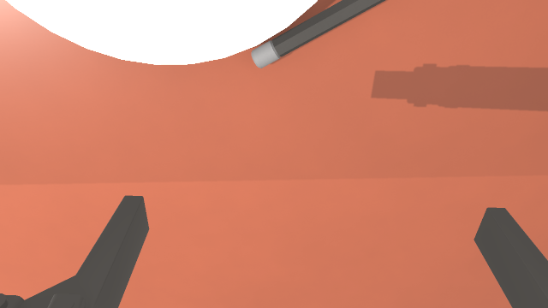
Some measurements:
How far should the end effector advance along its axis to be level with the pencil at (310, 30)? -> Estimated 103 mm.
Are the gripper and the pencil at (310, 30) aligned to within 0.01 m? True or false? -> false
